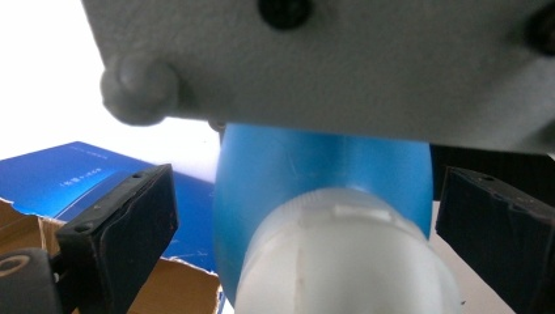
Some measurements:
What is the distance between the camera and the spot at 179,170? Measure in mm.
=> Maybe 379 mm.
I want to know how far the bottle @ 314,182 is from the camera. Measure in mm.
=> Close to 66 mm.
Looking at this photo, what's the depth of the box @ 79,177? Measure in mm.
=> The box @ 79,177 sits about 287 mm away.
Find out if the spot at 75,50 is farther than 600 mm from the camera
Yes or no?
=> No.
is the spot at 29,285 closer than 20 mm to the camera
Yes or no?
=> No.
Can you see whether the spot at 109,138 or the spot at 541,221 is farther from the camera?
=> It's the spot at 109,138.
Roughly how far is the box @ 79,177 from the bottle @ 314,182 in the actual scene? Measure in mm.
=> I get 306 mm.
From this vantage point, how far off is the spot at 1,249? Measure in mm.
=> Its depth is about 293 mm.
